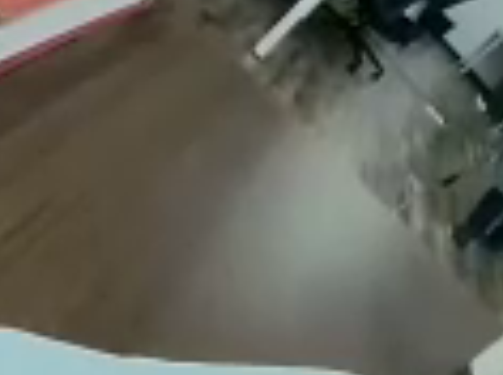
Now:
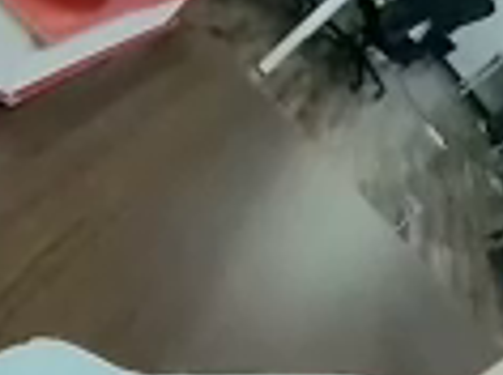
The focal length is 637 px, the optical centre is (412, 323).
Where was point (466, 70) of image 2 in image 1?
[465, 48]
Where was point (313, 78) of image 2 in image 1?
[309, 60]
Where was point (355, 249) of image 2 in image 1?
[351, 230]
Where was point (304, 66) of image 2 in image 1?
[300, 48]
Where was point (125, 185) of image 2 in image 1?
[96, 166]
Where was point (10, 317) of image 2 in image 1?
out of view
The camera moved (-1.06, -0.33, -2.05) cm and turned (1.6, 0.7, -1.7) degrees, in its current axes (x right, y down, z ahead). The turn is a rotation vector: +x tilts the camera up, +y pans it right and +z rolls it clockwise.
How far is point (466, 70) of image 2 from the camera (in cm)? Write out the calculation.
Same point in image 1: (465, 48)
Lens distortion: too large to triangulate
Depth by eye ≈ 540.6 cm
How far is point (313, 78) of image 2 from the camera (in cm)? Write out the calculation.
Same point in image 1: (309, 60)
Lens distortion: too large to triangulate
Depth by eye ≈ 324.2 cm
